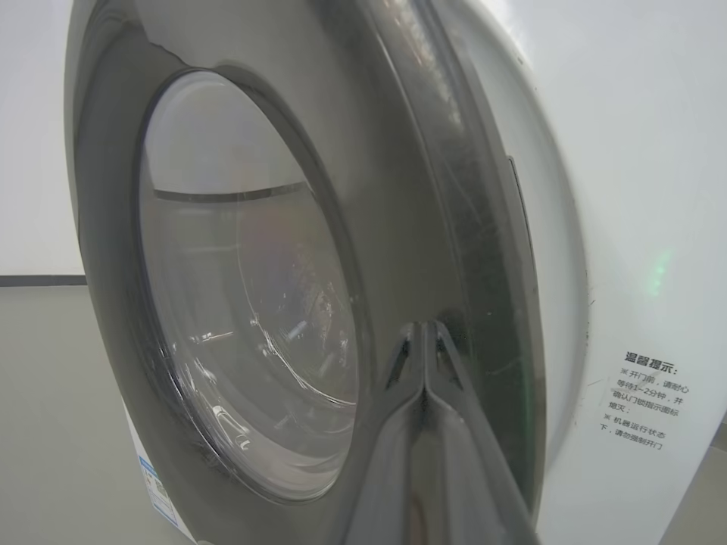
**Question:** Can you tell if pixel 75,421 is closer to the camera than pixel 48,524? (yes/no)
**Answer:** No

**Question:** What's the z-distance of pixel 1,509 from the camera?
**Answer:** Around 664 mm

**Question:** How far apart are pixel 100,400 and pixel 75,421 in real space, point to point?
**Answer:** Around 79 mm

